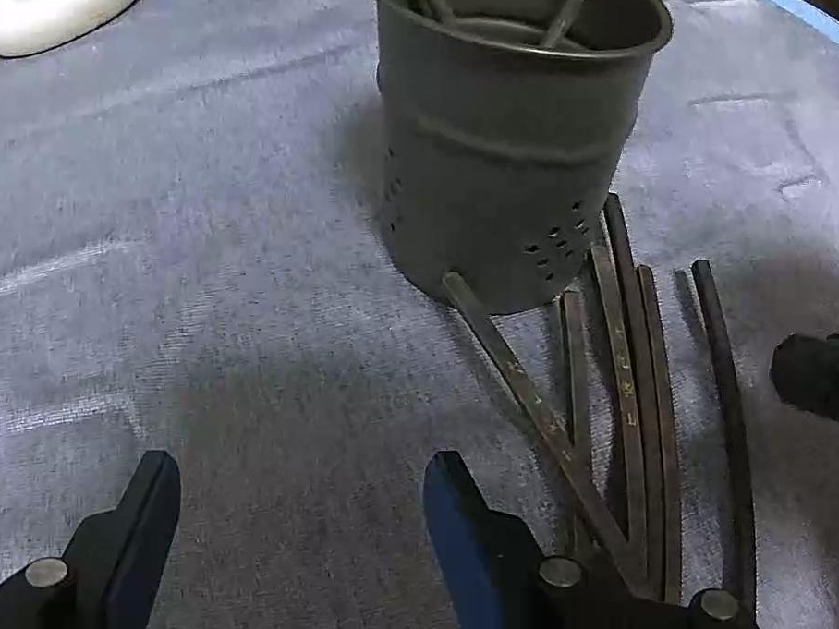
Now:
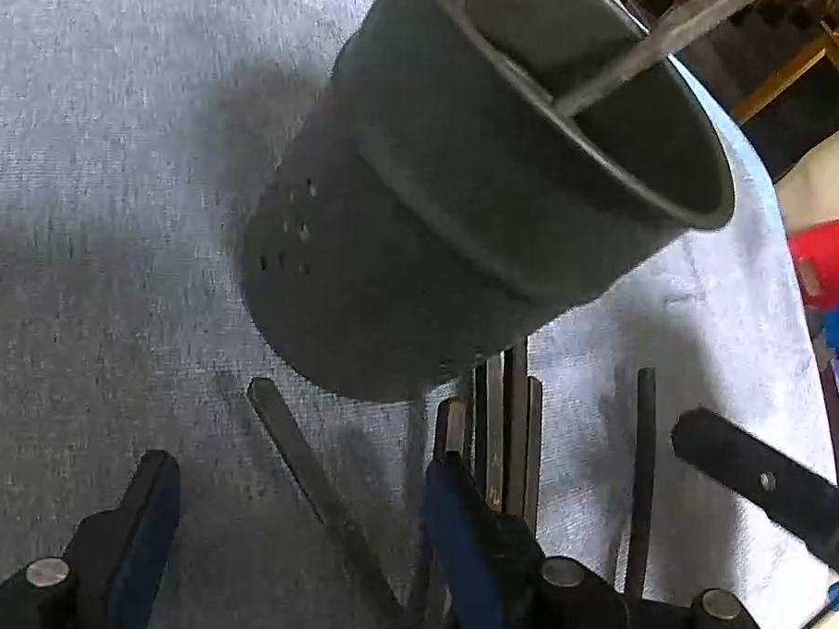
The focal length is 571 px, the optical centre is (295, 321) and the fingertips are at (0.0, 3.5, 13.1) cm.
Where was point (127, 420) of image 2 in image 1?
[319, 361]
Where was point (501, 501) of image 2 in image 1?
[634, 370]
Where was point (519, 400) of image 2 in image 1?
[630, 283]
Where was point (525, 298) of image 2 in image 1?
[562, 166]
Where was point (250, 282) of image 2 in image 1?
[391, 247]
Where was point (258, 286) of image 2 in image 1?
[394, 247]
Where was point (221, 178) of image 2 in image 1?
[360, 188]
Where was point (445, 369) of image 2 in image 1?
[537, 258]
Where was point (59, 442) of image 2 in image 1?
[271, 385]
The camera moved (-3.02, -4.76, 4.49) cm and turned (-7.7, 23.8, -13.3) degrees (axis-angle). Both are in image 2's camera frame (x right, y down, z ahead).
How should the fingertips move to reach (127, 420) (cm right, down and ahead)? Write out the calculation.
In image 1: (319, 361)
Lens distortion: small
Without the rotation = (319, 361) rotated by (7.7, -23.8, 13.3) degrees = (72, 259)
Shift in y = 259 - 420 = -161 px
Pixels from centre = 259 - 321 = -62 px
Depth = (focal length * move down - pixels from centre * move ahead) / shift = (571 * (-4.76) - (-62) * 4.49) / (-161) = (-2717.96 - (-278.38)) / (-161) = -2439.58 / (-161) = 15.2 cm
Right of the camera ≈ -4.7 cm
Down from the camera ≈ 2.8 cm
From the fingertips = (right, down, depth) - fingertips = (-4.7, 2.8, 15.2) - (0.0, 3.5, 13.1) = (-4.7, -0.7, 2.1) cm
Would the fingertips close on that exact spot? no
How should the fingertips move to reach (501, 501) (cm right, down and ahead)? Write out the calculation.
In image 1: (634, 370)
Lens distortion: large, but it mostly cancels out here
Without the rotation = (634, 370) rotated by (7.7, -23.8, 13.3) degrees = (356, 332)
Shift in y = 332 - 501 = -169 px
Pixels from centre = 332 - 321 = 11 px
Depth = (focal length * move down - pixels from centre * move ahead) / shift = (571 * (-4.76) - 11 * 4.49) / (-169) = (-2717.96 - 49.39) / (-169) = -2767.35 / (-169) = 16.4 cm
Right of the camera ≈ 6.4 cm
Down from the camera ≈ 5.6 cm
From the fingertips = (right, down, depth) - fingertips = (6.4, 5.6, 16.4) - (0.0, 3.5, 13.1) = (6.4, 2.1, 3.3) cm
Would the fingertips close on that exact spot? no
